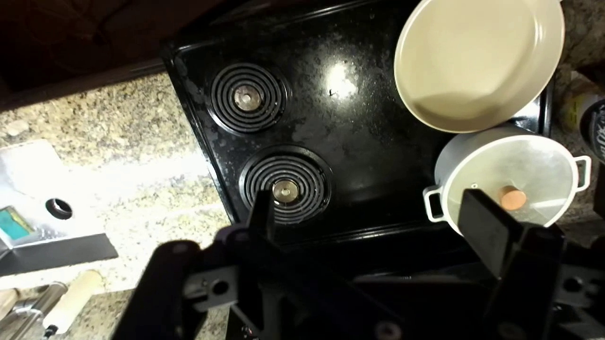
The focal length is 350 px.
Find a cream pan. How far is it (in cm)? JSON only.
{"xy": [477, 57], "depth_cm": 66.1}
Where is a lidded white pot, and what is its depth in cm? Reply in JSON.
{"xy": [500, 165], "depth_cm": 66.5}
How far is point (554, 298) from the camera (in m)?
0.083
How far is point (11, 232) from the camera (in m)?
1.139
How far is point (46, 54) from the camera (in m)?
1.555
